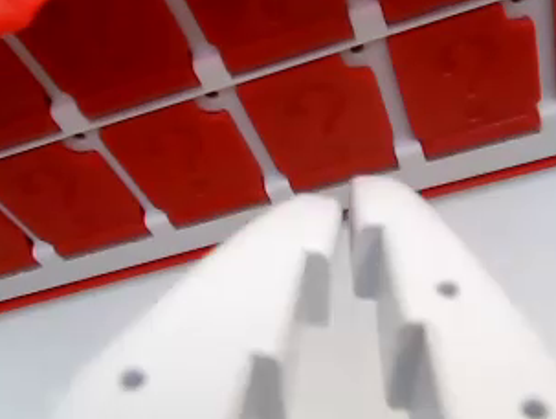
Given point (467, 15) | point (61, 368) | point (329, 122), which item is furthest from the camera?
point (61, 368)

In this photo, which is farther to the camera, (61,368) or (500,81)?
(61,368)

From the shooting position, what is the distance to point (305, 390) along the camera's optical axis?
7.10 inches

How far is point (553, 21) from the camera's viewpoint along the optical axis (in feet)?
0.391

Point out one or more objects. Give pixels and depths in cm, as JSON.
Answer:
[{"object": "red-and-white game board", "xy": [498, 147], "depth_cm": 14.2}]

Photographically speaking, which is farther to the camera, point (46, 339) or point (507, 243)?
point (46, 339)

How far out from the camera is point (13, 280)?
17.1 centimetres

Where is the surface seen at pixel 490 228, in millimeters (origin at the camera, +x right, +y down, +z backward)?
(53, 5, -160)

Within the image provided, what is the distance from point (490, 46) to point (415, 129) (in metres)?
0.024

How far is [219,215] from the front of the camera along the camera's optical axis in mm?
157

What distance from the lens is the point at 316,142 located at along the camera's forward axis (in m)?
0.139

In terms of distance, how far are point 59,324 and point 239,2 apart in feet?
0.390

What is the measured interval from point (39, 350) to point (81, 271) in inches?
1.41

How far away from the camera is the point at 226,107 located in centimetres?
13.1

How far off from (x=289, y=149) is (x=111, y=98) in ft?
0.131

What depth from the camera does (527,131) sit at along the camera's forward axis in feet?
0.454

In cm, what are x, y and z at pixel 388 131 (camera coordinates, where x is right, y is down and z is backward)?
(2.4, -1.7, -13.8)

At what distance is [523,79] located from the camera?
0.420 ft
